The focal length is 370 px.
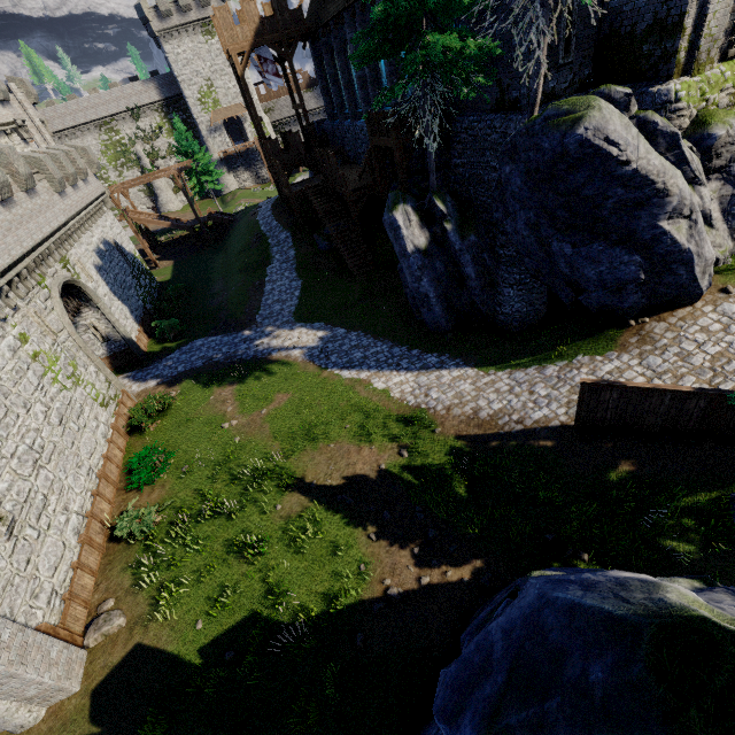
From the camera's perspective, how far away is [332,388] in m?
17.2

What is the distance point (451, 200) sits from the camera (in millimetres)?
17484

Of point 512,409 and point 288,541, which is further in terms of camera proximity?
point 512,409

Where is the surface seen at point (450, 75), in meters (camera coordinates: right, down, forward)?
(2.83, -9.92, 12.48)

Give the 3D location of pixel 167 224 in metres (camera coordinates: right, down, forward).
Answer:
(-21.25, -15.16, 38.97)

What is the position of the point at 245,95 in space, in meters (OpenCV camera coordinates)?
(-9.97, -22.14, 29.95)

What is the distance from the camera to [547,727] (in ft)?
14.1

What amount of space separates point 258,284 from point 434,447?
19.5m

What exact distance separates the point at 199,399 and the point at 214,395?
836 mm

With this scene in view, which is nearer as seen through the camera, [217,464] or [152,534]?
[152,534]

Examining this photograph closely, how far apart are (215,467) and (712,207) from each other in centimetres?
2019

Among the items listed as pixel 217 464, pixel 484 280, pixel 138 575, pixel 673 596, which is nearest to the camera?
pixel 673 596

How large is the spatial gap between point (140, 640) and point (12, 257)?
15265mm

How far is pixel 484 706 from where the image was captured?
5.38 meters

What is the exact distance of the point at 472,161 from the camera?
16953mm

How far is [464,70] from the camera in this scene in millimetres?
12727

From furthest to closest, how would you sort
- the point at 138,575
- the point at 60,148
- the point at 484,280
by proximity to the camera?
the point at 60,148, the point at 484,280, the point at 138,575

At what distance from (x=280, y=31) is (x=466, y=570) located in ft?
115

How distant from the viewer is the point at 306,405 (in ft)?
54.9

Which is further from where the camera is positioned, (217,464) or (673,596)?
(217,464)

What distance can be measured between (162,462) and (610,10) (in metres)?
23.8

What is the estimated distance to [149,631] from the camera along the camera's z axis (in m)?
10.6

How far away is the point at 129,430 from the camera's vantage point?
18.0 meters
